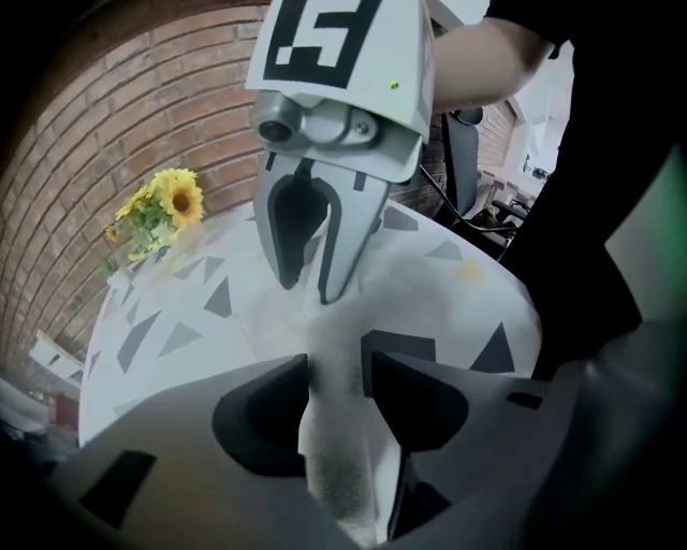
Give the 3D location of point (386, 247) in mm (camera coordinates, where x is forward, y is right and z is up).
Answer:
(230, 67, 41)

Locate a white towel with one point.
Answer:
(340, 430)

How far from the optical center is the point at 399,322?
15.2 centimetres

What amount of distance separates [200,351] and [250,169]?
42.4cm

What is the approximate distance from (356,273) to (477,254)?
19.9cm

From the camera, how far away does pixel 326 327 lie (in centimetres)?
15.4

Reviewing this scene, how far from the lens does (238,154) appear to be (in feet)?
0.997

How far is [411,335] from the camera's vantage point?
0.142 meters

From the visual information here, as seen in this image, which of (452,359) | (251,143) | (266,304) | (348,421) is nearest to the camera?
(348,421)

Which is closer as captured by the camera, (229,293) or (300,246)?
(300,246)

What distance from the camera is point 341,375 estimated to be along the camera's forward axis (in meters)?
0.123

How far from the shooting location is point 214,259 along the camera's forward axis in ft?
0.791

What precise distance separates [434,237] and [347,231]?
0.687 feet

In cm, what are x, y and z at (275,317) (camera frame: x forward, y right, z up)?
(16.3, -7.0, -4.5)

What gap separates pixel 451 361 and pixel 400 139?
0.564 feet

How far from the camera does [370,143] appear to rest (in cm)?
6.6

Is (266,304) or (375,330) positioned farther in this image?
(266,304)

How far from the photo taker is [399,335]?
143 mm
